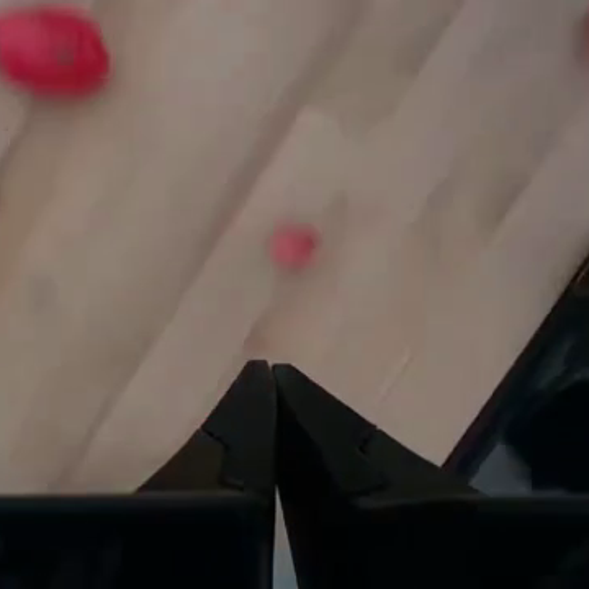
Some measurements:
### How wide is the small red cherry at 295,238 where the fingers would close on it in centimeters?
2.8

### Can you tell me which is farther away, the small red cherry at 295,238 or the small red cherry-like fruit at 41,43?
small red cherry

